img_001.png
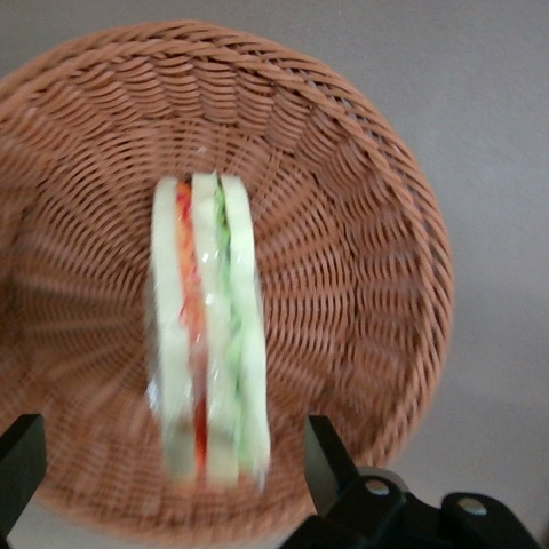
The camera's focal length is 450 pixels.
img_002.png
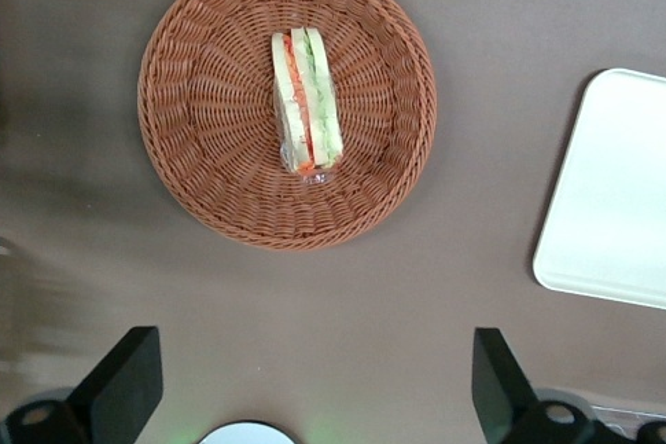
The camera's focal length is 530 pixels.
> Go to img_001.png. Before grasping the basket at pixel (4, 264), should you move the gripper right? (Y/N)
N
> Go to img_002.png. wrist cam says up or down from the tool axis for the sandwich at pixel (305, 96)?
up
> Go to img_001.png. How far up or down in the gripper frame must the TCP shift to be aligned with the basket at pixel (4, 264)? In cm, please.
4.2 centimetres up
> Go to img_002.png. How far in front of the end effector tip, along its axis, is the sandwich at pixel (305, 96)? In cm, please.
34.9 centimetres
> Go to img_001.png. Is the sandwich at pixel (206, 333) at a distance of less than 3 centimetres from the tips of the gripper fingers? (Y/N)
N
